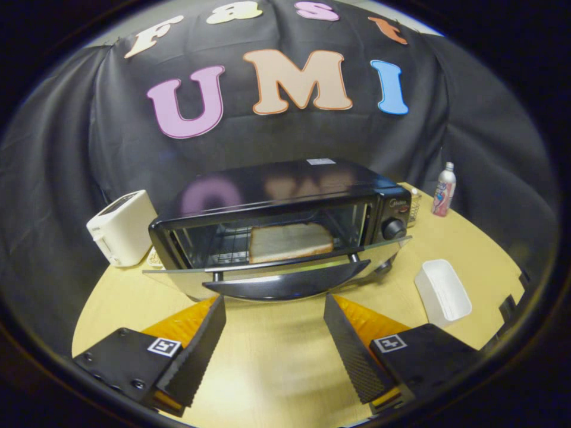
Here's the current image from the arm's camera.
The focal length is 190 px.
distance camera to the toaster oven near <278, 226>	31.4 cm.
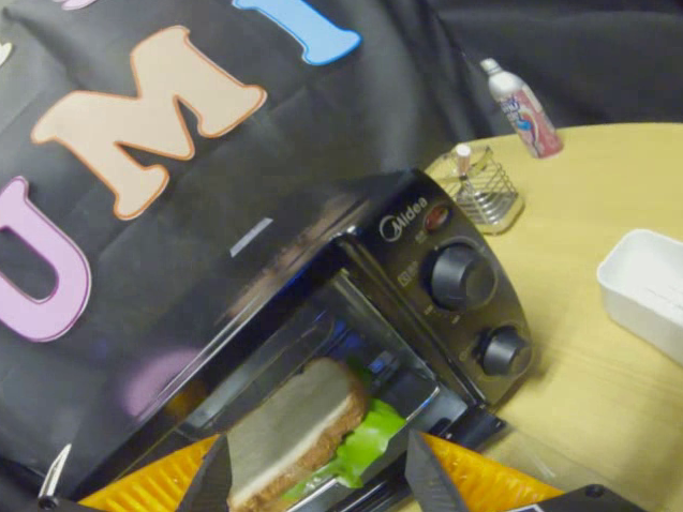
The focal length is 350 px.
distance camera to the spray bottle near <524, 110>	44.4 cm.
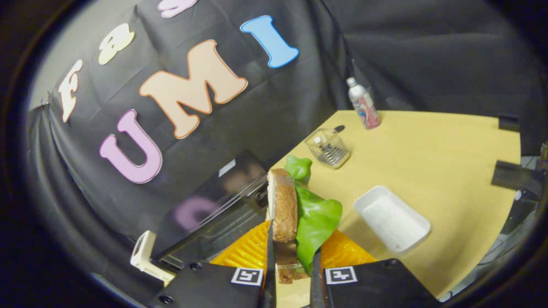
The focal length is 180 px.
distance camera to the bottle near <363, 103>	49.3 cm.
